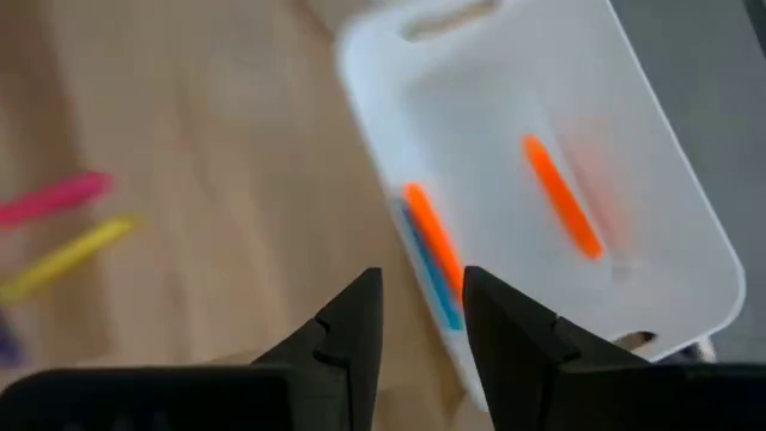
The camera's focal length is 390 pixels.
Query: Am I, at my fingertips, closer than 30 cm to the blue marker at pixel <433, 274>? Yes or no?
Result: yes
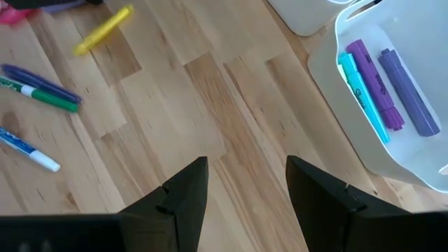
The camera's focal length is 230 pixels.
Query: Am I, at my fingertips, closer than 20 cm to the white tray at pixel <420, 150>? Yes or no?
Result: no
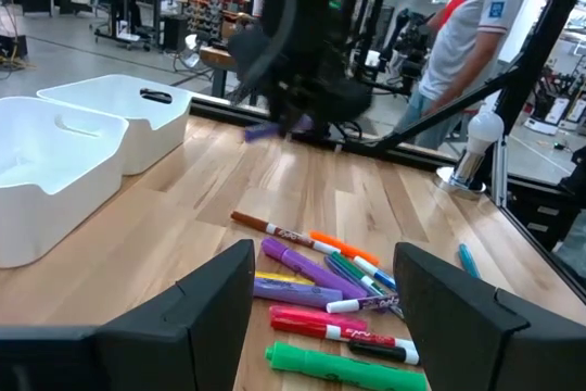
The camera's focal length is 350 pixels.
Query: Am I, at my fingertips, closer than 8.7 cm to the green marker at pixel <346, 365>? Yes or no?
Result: no
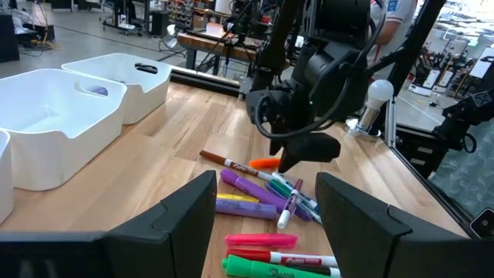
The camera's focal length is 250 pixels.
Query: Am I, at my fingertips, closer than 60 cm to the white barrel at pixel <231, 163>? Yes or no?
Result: yes
